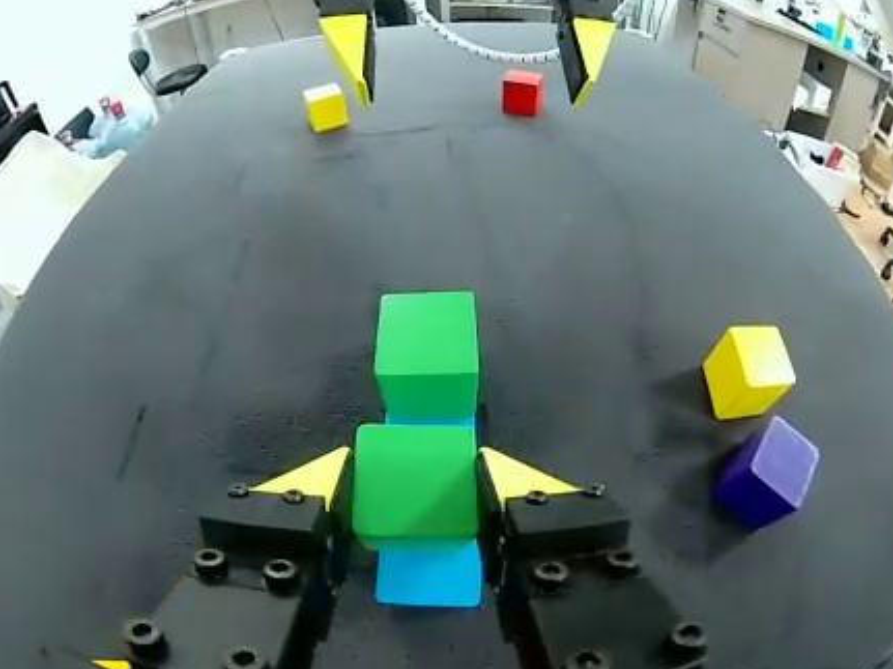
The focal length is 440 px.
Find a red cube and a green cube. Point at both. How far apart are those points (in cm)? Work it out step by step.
Red cube: pixel (521, 83), depth ~ 32.8 cm
Green cube: pixel (427, 361), depth ~ 12.5 cm
Difference across the image ~ 21.0 cm
Depth difference = 32.8 - 12.5 = 20.3 cm
Total distance = sqrt(difference across the image**2 + depth difference**2) = sqrt(21.0**2 + 20.3**2) = 29.2 cm
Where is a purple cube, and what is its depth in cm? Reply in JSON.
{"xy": [763, 481], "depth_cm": 10.9}
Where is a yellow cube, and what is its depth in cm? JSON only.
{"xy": [751, 373], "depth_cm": 13.8}
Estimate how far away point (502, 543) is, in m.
0.076
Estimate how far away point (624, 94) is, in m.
0.380
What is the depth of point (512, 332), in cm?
20.2
